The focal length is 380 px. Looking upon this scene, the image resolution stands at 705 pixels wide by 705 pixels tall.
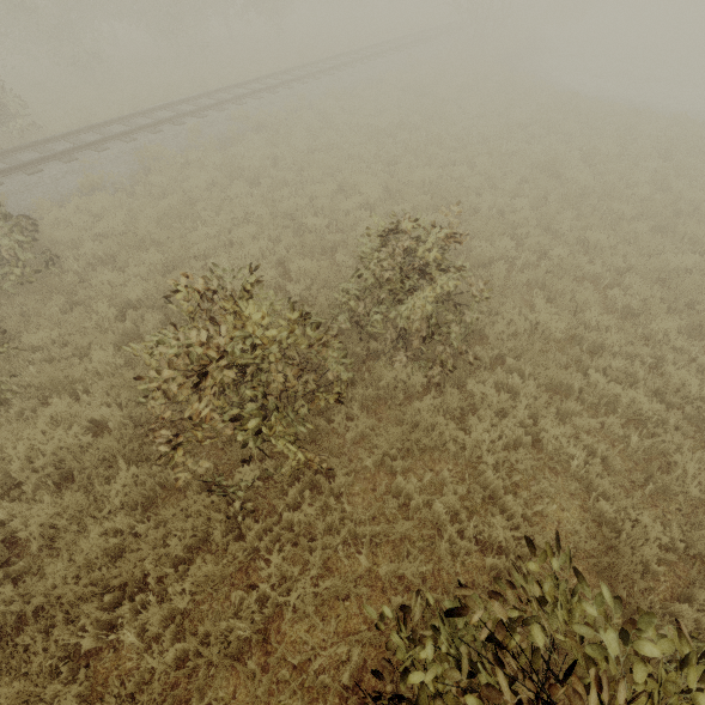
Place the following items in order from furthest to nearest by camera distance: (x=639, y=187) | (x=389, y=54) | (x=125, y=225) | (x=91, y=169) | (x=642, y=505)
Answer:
(x=389, y=54) → (x=91, y=169) → (x=639, y=187) → (x=125, y=225) → (x=642, y=505)

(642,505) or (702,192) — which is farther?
(702,192)

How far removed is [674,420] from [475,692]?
16.9ft

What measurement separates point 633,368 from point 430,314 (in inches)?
142

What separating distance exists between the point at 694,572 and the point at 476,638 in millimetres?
3179

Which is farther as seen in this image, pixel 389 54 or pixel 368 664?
pixel 389 54

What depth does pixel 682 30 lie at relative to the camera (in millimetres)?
31340

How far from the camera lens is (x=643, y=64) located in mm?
22557

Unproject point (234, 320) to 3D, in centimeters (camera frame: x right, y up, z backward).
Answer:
(-136, 38, -444)

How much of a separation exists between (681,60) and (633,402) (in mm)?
30640

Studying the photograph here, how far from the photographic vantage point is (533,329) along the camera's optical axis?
675cm

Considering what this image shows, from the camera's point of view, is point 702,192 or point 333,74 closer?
point 702,192

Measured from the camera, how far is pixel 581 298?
709 cm

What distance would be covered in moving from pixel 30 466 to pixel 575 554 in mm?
6783

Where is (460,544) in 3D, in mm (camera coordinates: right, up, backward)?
(1258, -2218, -4474)

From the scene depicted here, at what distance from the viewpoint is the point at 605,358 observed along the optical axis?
246 inches

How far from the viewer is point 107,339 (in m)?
6.99

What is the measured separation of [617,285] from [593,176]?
16.8 ft

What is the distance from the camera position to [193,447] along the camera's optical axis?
18.4ft

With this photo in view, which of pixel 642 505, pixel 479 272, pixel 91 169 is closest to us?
pixel 642 505

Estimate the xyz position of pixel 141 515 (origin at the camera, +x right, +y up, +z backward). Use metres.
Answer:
(-2.63, -2.03, -4.93)

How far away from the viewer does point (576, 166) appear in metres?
11.4
